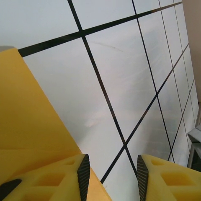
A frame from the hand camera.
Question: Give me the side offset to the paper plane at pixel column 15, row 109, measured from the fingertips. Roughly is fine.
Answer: 45 millimetres left.

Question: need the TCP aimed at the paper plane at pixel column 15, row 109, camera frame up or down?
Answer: Up.

